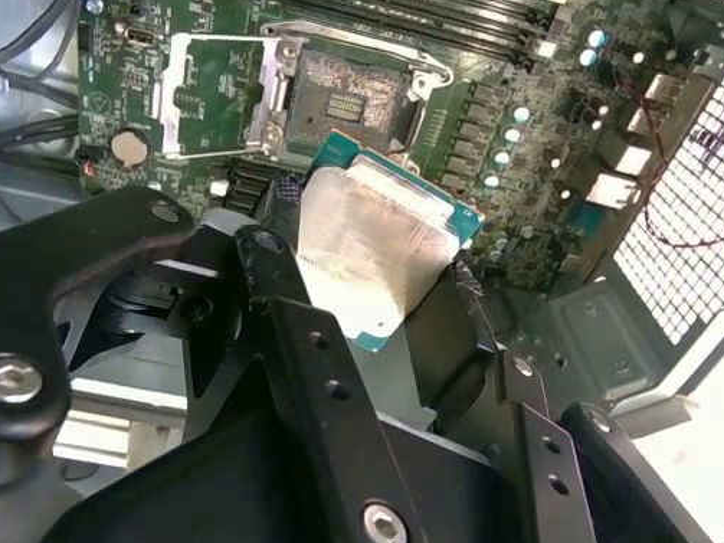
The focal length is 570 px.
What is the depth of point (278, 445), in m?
0.075
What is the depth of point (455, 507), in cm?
7.8
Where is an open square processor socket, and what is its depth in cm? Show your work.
Position in the image: (350, 101)
Edge pixels: (299, 164), (308, 22)
Apparent span = √((308 - 299)² + (164 - 22)²) = 142 px
Real span ≈ 7.6 cm
Distance = focal length × real span / apparent span = 570 × 7.6 / 142 = 30.5 cm
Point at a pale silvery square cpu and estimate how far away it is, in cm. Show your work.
Position in the image: (366, 252)
Edge pixels: (299, 206), (431, 285)
Apparent span = √((431 - 299)² + (285 - 206)²) = 154 px
Real span ≈ 4.1 cm
Distance = focal length × real span / apparent span = 570 × 4.1 / 154 = 15.2 cm
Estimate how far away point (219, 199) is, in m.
0.327
